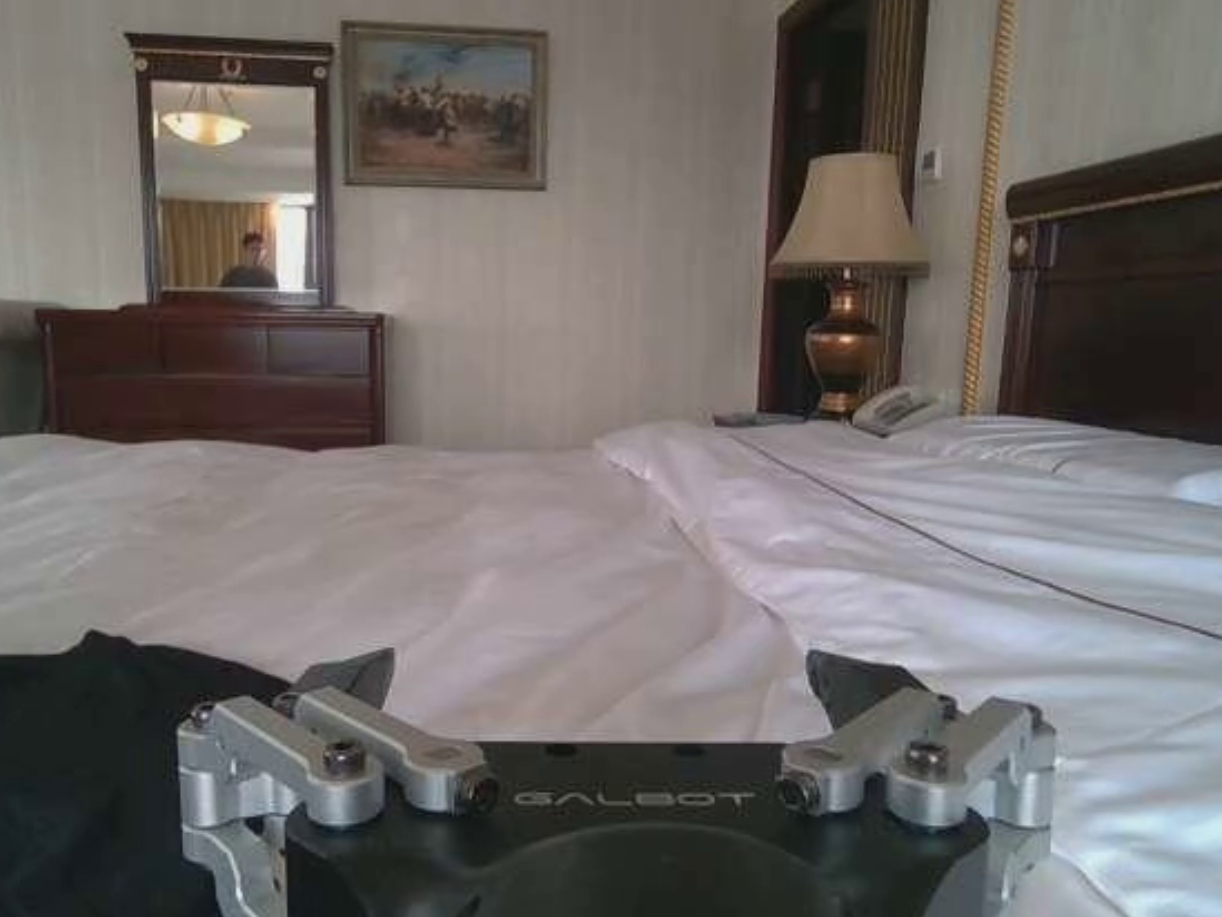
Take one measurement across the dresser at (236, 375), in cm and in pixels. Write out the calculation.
Physical size ≈ 114.1 cm
Endpoints: (48, 368), (383, 381)
Size in pixels = √((383 - 48)² + (381 - 368)²) = 335 px
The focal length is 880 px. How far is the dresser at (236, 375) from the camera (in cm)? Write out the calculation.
Depth = focal length · physical size / size in pixels = 880 · 114.1 / 335 = 299.7 cm
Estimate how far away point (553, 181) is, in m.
3.551
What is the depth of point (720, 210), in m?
3.656
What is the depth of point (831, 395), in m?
2.495
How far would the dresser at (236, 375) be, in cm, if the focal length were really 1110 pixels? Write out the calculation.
Depth = focal length · physical size / size in pixels = 1110 · 114.1 / 335 = 378.1 cm
